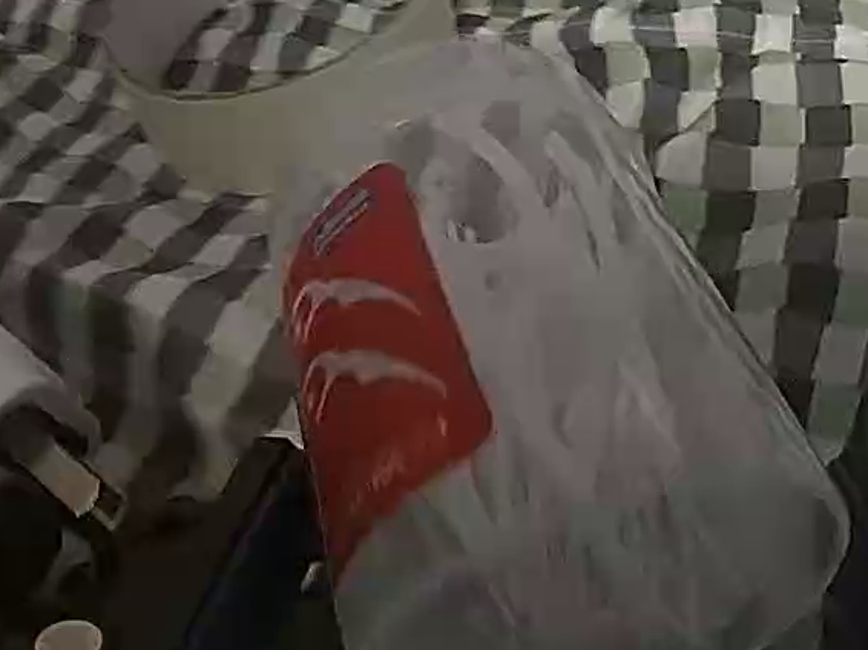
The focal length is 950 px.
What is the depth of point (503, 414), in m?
0.09
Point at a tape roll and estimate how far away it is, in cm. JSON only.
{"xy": [232, 141], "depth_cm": 18.9}
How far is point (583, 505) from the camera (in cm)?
8.8
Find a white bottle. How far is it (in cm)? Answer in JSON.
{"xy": [572, 494], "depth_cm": 8.8}
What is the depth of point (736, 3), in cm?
21.5
